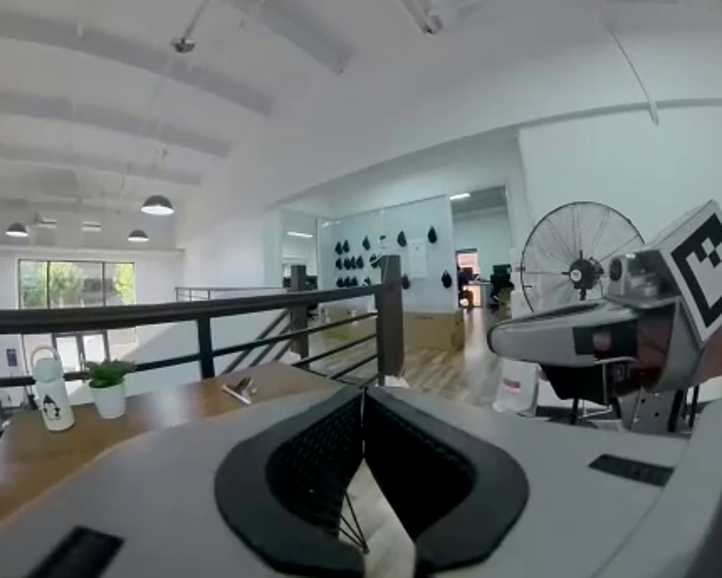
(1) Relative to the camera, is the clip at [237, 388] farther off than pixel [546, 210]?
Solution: Nope.
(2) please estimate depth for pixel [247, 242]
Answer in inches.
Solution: Roughly 160.9 inches.
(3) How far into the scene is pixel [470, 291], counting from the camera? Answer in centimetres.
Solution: Roughly 637.7 centimetres.
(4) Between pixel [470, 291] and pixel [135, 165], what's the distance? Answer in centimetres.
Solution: Roughly 833.7 centimetres.
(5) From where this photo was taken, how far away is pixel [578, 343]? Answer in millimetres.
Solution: Roughly 131 millimetres.
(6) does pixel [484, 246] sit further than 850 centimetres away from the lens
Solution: Nope.
